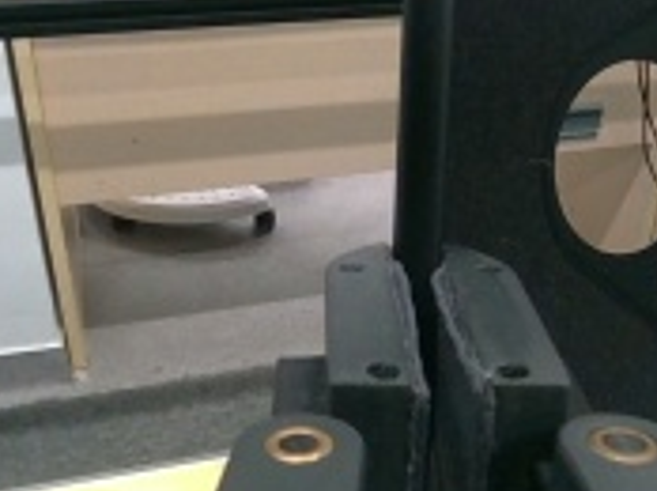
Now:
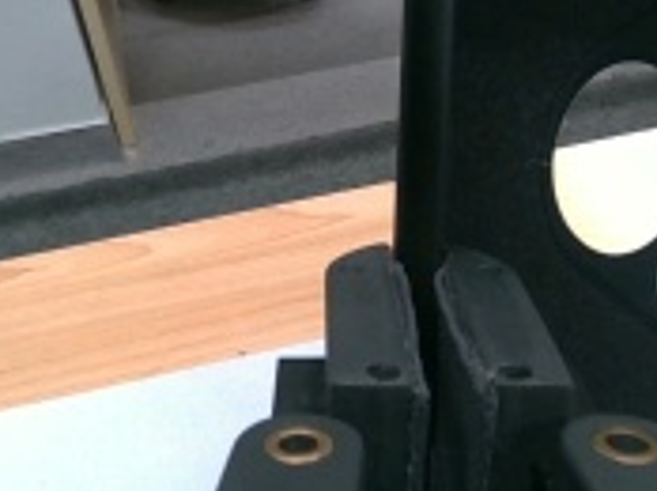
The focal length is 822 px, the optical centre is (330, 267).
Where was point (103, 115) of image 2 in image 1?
[58, 339]
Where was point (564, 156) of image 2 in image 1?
hidden
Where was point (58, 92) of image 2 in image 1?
[17, 317]
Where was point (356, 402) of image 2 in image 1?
on the gripper
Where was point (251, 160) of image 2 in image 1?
[197, 386]
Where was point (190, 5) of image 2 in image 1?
[148, 237]
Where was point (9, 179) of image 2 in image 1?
out of view
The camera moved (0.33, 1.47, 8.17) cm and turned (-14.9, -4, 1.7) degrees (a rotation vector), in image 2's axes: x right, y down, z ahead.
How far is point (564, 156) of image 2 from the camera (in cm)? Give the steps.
Same point in image 1: hidden, so can't triangulate
Estimated depth ≈ 37.4 cm
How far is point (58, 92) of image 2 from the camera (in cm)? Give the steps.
Same point in image 1: (17, 317)
Lens distortion: small
Without the rotation = (17, 317) rotated by (14.9, 4, -1.7) degrees = (75, 111)
Parallax in y = 111 - 92 = 19 px
Pixels from centre = 111 - 267 = -156 px
Depth = (focal length × move down - pixels from centre × move ahead) / parallax = (822 × 1.47 - (-156) × 8.17) / 19 = (1208.34 - (-1274.52)) / 19 = 2482.86 / 19 = 130.7 cm
